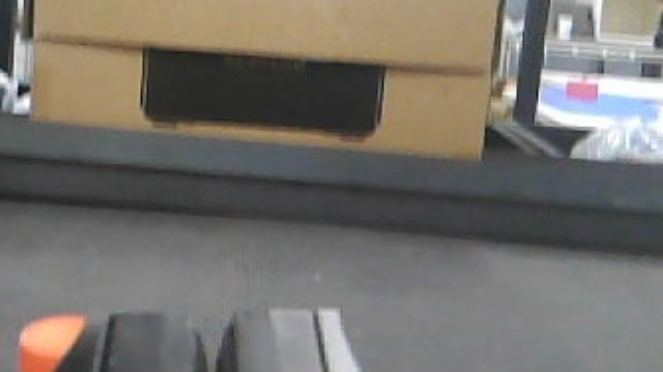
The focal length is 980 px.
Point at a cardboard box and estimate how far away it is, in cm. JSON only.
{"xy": [192, 26], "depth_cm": 97.5}
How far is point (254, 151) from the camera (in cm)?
96.7
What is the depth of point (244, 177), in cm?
97.4
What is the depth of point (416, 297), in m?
0.782
